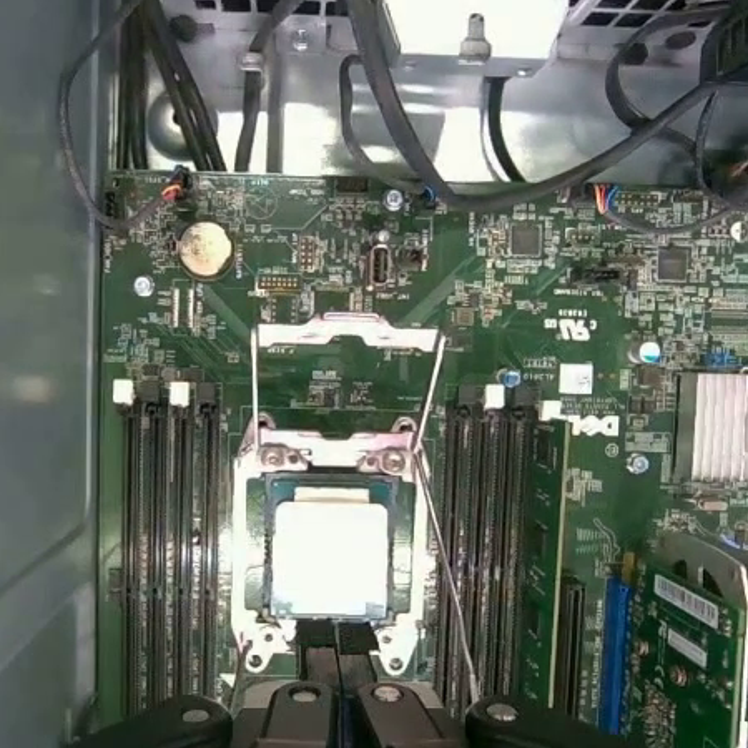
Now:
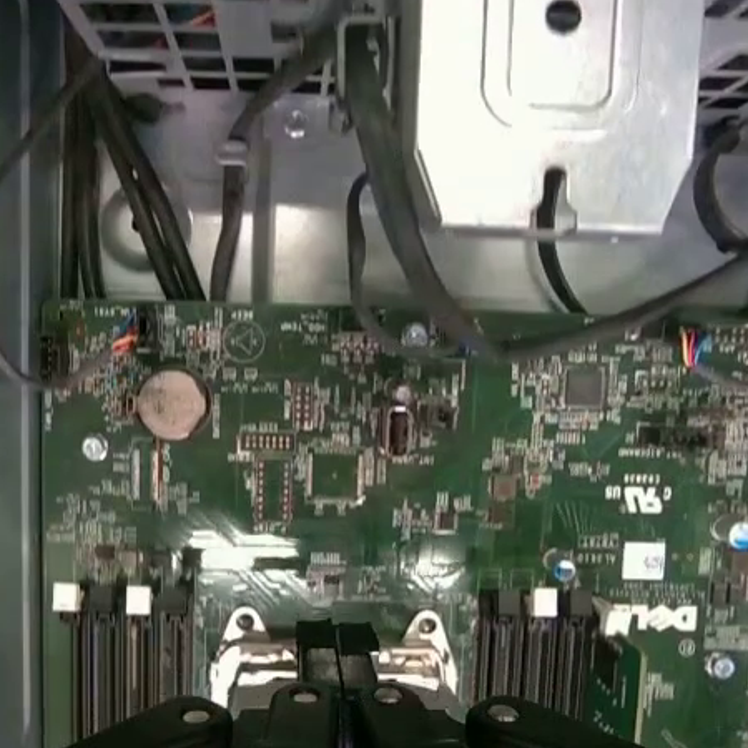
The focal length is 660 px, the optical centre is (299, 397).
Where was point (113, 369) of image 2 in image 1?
[159, 225]
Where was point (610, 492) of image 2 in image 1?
[548, 323]
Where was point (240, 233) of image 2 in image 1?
[256, 126]
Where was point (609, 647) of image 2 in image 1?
[545, 432]
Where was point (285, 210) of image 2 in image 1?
[292, 109]
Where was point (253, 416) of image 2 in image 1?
[268, 261]
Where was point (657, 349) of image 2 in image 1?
[582, 210]
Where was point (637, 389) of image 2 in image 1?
[567, 242]
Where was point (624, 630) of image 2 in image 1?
[556, 417]
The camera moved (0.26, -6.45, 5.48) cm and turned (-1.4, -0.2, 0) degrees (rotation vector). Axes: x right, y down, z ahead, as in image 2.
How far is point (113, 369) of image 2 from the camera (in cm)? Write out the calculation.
Same point in image 1: (159, 225)
Lens distortion: small
Corrected for the turn = (159, 225) rotated by (1.4, 0.2, 0) degrees = (160, 208)
Shift in y = 208 - 369 = -161 px
Pixels from centre = 208 - 397 = -189 px
Depth = (focal length × move down - pixels from centre × move ahead) / shift = (660 × (-6.45) - (-189) × 5.48) / (-161) = (-4257 - (-1035.72)) / (-161) = -3221.28 / (-161) = 20.0 cm
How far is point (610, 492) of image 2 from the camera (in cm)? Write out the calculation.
Same point in image 1: (548, 323)
Lens distortion: small
Corrected for the turn = (548, 323) rotated by (1.4, 0.2, 0) degrees = (551, 307)
Shift in y = 307 - 492 = -185 px
Pixels from centre = 307 - 397 = -90 px
Depth = (focal length × move down - pixels from centre × move ahead) / shift = (660 × (-6.45) - (-90) × 5.48) / (-185) = (-4257 - (-493.2)) / (-185) = -3763.8 / (-185) = 20.3 cm
